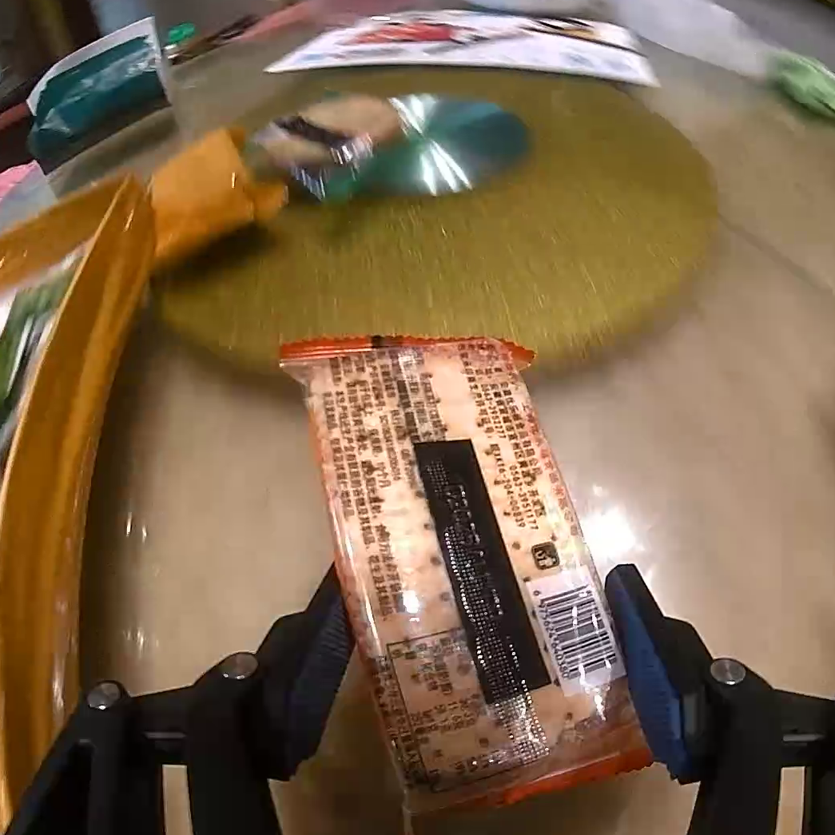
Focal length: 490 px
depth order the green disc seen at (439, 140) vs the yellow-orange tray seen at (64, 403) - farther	green disc
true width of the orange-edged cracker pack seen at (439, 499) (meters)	0.05
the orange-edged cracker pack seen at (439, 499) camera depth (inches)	4
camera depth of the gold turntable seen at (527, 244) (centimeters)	19
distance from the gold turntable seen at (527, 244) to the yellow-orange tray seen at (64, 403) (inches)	7
